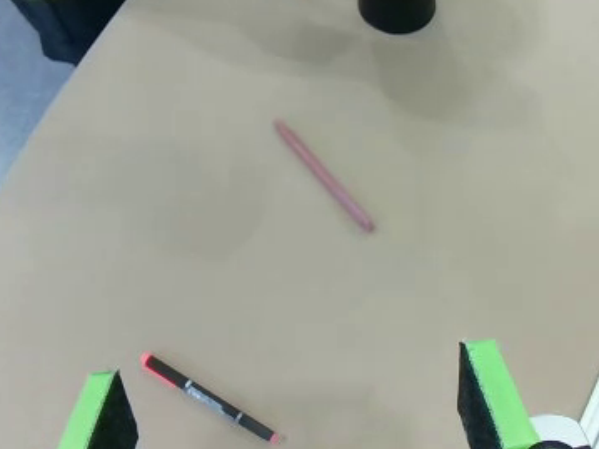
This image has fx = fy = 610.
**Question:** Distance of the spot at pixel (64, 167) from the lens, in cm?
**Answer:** 59.0 centimetres

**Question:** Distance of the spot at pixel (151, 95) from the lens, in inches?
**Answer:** 23.7 inches

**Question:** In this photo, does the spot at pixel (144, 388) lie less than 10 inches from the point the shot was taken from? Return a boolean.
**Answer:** False

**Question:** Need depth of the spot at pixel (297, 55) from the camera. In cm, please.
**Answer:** 60.0 centimetres

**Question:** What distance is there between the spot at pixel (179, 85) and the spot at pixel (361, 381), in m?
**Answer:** 0.342 metres

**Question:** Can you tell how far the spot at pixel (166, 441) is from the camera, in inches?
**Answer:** 19.9 inches

